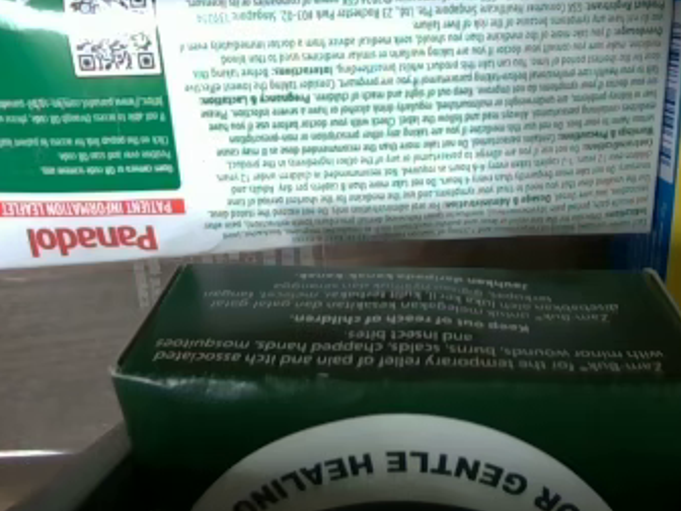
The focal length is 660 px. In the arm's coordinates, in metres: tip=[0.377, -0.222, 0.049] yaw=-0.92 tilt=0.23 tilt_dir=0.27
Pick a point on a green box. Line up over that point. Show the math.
Green box: at (412, 406)
Going straight down, the gripper lands at: (413, 418)
Gap right in the image ≈ -0.002 m
Gap up in the image ≈ 0.018 m
Image right, in the arm's axes = (cos(yaw), sin(yaw)) = (cos(-0.92), sin(-0.92)) = (0.606, -0.796)
Image up, in the arm's axes = (-sin(yaw), cos(yaw)) = (0.796, 0.606)
Move = gap right × image right + gap up × image up = -0.002 × (0.606, -0.796) + 0.018 × (0.796, 0.606) = (0.013, 0.012) m
New position = tip + move = (0.377, -0.222) + (0.013, 0.012) = (0.390, -0.210) m
Distance to move = √(0.013² + 0.012²) = 0.018 m
Already lined up (within 0.02 m)? 0.018 < 0.02, so yes
